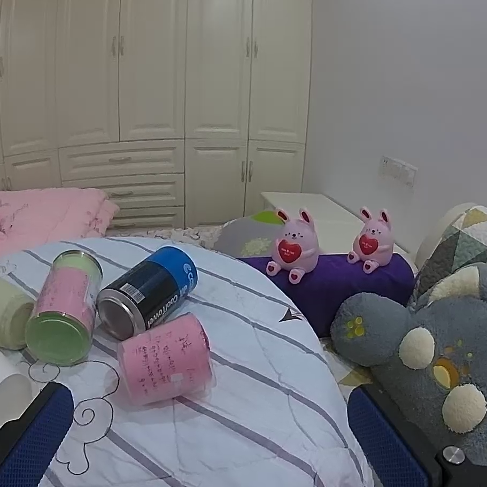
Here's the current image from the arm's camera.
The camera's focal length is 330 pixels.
Q1. If the two objects were slid sideways until they lined up along the camera's line of sight, which would block the other from view, the grey plush toy or the pink cup?
A1. the pink cup

Q2. Dragging the pink cup to the left in the image: away from the centre or toward the centre?
A2. away from the centre

Q3. Would the pink cup mostly fit inside a crop of the image's left half?
A3. yes

Q4. In photo terms, if a rope tied to the grey plush toy is pulled leftwards, does the grey plush toy move toward the centre or away from the centre?
A4. toward the centre

Q5. Would pulling the grey plush toy to the right bring it closer to the centre of the photo?
A5. no

